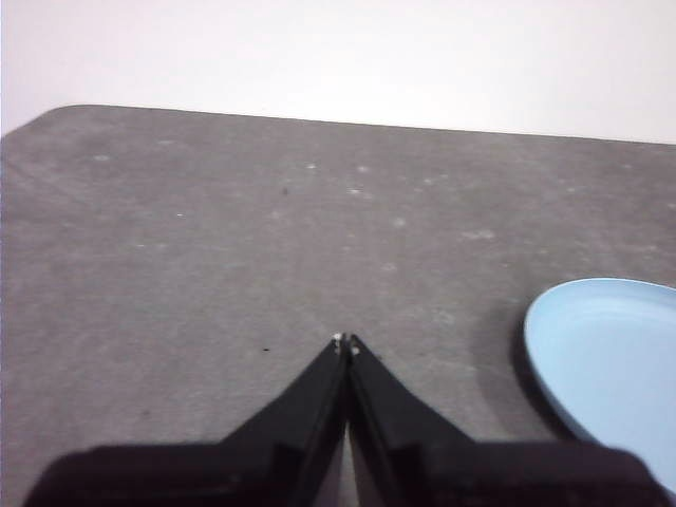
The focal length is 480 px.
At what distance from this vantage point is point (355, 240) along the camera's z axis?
436 mm

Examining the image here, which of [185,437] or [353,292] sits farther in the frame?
[353,292]

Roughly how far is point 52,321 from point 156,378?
0.09m

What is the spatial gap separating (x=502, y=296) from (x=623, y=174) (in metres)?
0.41

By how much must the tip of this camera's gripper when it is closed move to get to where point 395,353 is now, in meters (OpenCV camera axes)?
(0.032, 0.038, 0.180)

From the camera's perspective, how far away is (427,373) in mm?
300

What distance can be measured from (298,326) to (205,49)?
52.5cm

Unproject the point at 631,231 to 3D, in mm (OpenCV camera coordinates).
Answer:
(302, -24, 512)

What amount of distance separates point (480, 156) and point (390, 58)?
201 millimetres

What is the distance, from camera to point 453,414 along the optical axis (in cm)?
27.4

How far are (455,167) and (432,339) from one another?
1.158 ft

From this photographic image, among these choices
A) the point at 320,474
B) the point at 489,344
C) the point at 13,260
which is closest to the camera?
the point at 320,474

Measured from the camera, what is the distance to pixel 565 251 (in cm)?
45.7

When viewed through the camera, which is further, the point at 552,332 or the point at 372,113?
the point at 372,113

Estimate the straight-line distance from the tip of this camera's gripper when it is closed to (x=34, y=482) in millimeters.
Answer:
182

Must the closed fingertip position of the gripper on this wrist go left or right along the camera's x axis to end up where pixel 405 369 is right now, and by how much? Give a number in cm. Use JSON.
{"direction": "right", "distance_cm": 3.7}

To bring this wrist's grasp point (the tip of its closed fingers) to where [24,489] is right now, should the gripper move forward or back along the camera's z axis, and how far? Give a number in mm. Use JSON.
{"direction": "forward", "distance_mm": 82}

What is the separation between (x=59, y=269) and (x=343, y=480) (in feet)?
0.86

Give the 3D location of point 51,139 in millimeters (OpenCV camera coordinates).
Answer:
(-351, -136, 574)

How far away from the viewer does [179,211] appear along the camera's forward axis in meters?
0.45

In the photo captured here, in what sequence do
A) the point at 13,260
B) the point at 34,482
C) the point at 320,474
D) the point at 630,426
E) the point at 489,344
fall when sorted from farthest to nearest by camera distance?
the point at 13,260 > the point at 489,344 > the point at 630,426 > the point at 34,482 > the point at 320,474

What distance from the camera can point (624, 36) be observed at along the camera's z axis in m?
0.72

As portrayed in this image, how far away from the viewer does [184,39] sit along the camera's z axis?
0.68m

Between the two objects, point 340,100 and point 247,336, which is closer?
point 247,336

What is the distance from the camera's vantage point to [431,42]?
706mm

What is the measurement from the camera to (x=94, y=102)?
71.3cm

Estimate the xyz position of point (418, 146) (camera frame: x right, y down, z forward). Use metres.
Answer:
(0.104, -0.154, 0.683)
